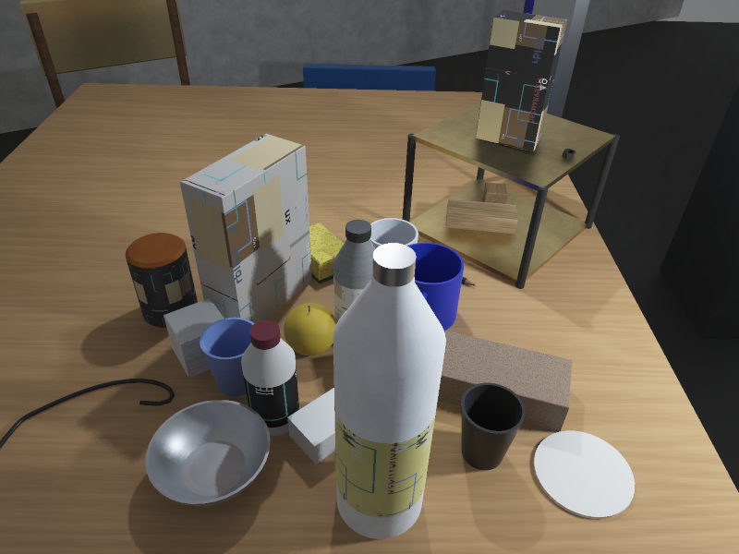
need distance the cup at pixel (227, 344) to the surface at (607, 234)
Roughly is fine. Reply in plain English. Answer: Roughly 194cm in a straight line.
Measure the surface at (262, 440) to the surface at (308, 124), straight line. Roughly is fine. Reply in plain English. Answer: Estimated: 85cm.
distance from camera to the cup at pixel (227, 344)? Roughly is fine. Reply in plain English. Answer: Approximately 71cm.
